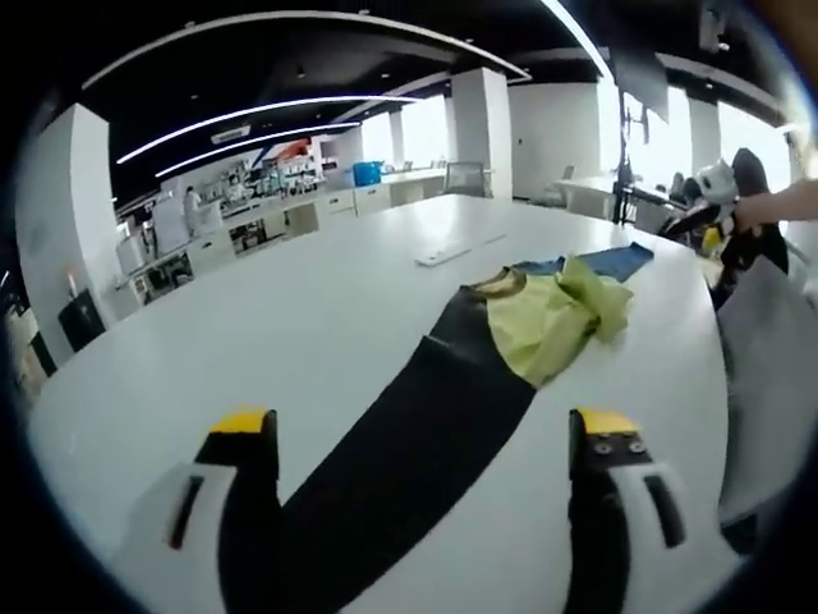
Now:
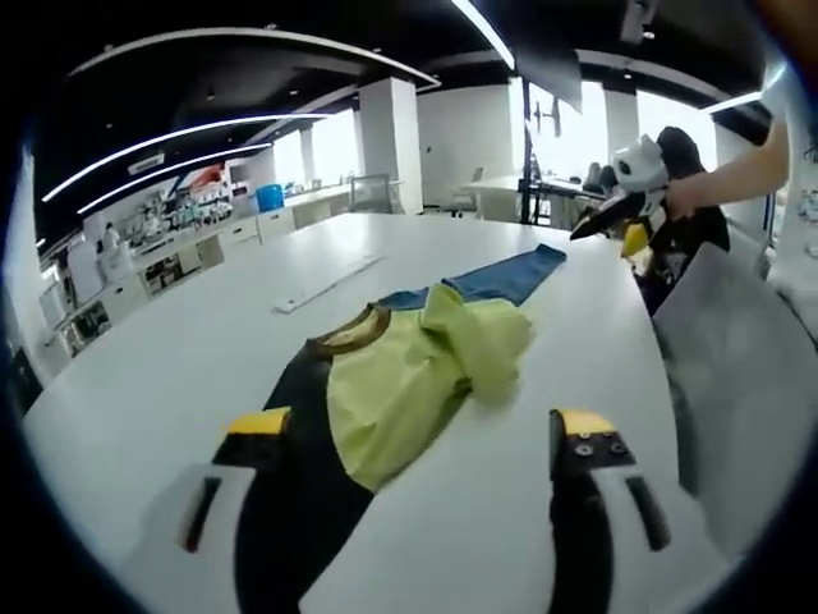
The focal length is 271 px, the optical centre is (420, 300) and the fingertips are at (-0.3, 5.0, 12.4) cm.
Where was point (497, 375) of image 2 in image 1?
[615, 322]
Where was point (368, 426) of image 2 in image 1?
[530, 344]
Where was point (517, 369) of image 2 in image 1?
[627, 320]
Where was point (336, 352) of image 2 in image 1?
[488, 297]
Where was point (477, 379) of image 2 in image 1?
[603, 320]
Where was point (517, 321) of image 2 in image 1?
[625, 291]
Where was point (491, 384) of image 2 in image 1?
[610, 328]
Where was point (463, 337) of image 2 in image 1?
[594, 291]
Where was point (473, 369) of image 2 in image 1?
[602, 312]
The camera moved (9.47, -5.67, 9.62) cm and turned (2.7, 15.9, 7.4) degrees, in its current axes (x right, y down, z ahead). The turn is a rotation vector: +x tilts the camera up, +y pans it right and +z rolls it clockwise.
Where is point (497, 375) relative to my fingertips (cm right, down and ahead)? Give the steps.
Same point in image 1: (615, 322)
Lens distortion: too large to triangulate
Estimated depth ~ 24.4 cm
Right of the camera ~ 7.3 cm
Down from the camera ~ 7.1 cm
Offset = (right, down, depth) - fingertips = (7.3, 7.1, 24.4) - (-0.3, 5.0, 12.4) = (7.6, 2.1, 12.0) cm
Between the fingers? no
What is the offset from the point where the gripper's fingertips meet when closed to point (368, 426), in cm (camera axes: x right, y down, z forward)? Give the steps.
Same point in image 1: (530, 344)
Lens distortion: too large to triangulate
Estimated depth ~ 22.2 cm
Right of the camera ~ -4.7 cm
Down from the camera ~ 11.3 cm
Offset = (right, down, depth) - fingertips = (-4.7, 11.3, 22.2) - (-0.3, 5.0, 12.4) = (-4.4, 6.3, 9.8) cm
Between the fingers? no
